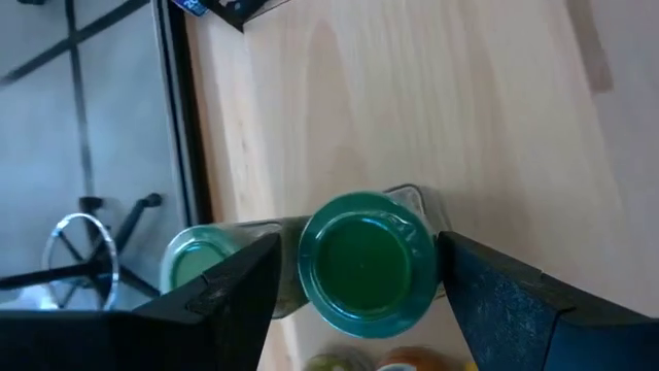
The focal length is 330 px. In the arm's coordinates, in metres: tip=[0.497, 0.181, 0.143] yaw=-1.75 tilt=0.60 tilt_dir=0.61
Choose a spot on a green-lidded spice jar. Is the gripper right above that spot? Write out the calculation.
Green-lidded spice jar: pixel (367, 258)
Where the gripper would land: (362, 246)
Error right in the picture ≈ 0.005 m
Error up in the picture ≈ -0.003 m
Picture right, in the arm's axes = (cos(yaw), sin(yaw)) = (cos(-1.75), sin(-1.75)) = (-0.178, -0.984)
Picture up, in the arm's axes = (-sin(yaw), cos(yaw)) = (0.984, -0.178)
Move = error right × picture right + error up × picture up = 0.005 × (-0.178, -0.984) + (-0.003) × (0.984, -0.178) = (-0.004, -0.004) m
Goal = tip + move = (0.497, 0.181) + (-0.004, -0.004) = (0.493, 0.177) m
Distance to move = √((-0.004)² + (-0.004)²) = 0.006 m
Lined up (within 0.02 m)? 0.006 < 0.02, so yes
